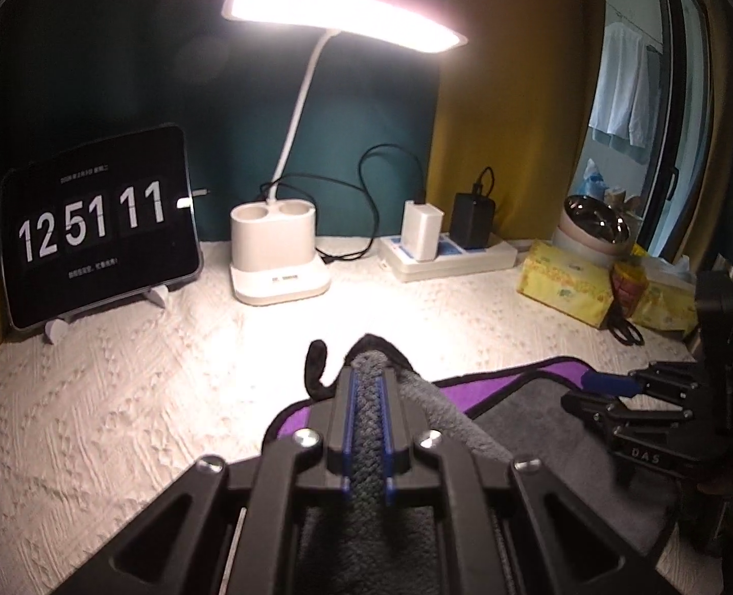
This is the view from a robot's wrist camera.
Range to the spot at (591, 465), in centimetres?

15.6

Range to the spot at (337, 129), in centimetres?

31.6

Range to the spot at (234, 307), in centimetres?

28.3

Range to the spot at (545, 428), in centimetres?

18.9

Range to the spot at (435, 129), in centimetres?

36.0

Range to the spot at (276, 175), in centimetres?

30.1

